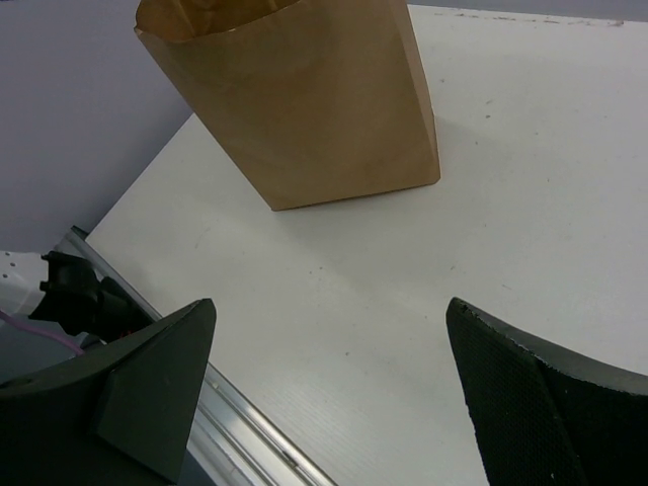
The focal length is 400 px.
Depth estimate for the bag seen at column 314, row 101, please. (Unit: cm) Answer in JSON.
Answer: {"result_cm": 39.6}
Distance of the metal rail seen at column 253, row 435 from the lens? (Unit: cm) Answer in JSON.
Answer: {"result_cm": 45.8}
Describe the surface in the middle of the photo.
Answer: a white tabletop with small dark marks
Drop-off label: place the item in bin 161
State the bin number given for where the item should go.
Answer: bin 161
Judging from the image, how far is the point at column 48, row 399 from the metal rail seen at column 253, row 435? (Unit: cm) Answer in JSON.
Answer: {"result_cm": 44.2}
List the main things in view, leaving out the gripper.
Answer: brown paper bag, white table, metal rail, part of a black and white device
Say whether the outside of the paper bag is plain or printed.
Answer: plain, with no printing visible
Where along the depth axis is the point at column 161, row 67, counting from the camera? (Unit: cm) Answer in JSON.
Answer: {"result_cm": 38.9}
